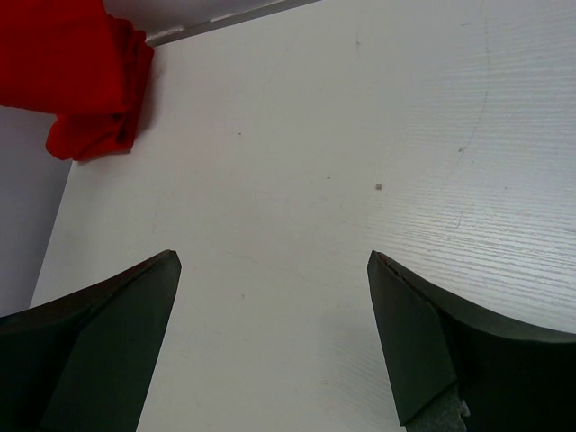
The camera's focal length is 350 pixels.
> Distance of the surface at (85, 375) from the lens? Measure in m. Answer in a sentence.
The distance from the camera to the surface at (85, 375) is 0.082 metres.
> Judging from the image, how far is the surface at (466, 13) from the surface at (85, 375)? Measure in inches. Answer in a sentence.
The surface at (85, 375) lies at a distance from the surface at (466, 13) of about 14.7 inches.
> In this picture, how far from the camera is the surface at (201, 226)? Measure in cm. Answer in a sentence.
Along the camera's viewing axis, the surface at (201, 226) is 45.6 centimetres out.
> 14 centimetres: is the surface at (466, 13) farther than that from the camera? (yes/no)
Yes
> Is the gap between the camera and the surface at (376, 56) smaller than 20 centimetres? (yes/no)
No
